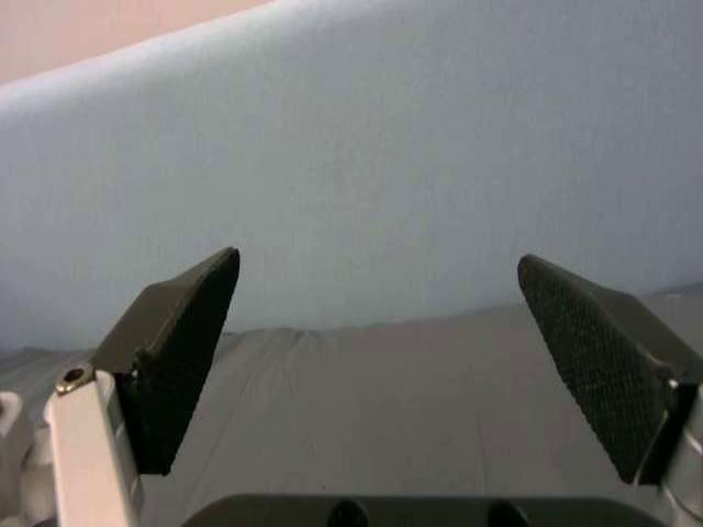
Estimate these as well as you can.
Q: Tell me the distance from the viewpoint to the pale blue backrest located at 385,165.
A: It's roughly 0.477 metres from the lens.
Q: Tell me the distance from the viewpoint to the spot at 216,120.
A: It's roughly 0.490 metres from the lens.
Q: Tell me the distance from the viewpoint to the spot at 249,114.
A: It's roughly 0.481 metres from the lens.
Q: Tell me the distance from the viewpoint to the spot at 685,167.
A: It's roughly 0.428 metres from the lens.
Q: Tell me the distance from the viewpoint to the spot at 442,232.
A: It's roughly 0.498 metres from the lens.
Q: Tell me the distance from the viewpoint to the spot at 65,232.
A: It's roughly 0.592 metres from the lens.
